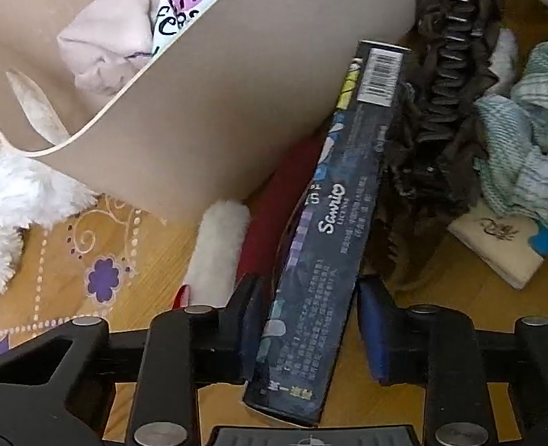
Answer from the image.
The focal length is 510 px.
Question: Judge whether the dark box lies more than 9cm away from the camera. (yes/no)
Answer: yes

Question: Locate the bin with one point.
Answer: (204, 100)

